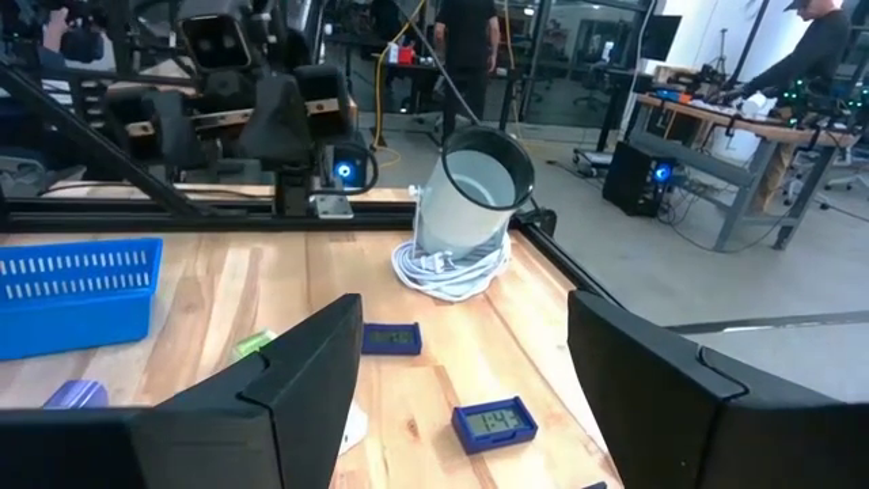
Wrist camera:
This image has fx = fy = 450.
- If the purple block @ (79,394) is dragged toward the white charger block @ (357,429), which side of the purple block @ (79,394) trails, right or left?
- left
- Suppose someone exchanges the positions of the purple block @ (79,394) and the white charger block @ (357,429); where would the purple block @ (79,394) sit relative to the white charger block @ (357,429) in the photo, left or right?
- right
